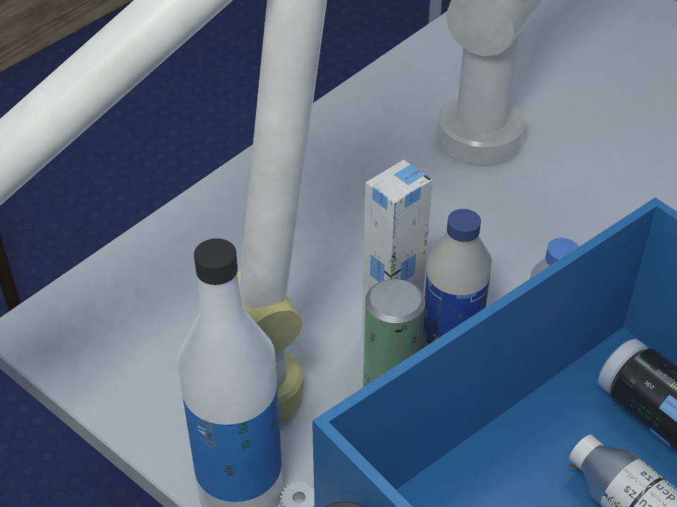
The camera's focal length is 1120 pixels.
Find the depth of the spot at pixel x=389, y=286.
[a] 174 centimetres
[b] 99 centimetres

b

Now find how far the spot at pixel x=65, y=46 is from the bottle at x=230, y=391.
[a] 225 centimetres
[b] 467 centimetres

a

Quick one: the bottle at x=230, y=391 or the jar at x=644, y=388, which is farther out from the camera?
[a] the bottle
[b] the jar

b

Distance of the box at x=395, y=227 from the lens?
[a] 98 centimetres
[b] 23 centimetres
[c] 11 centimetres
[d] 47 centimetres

a

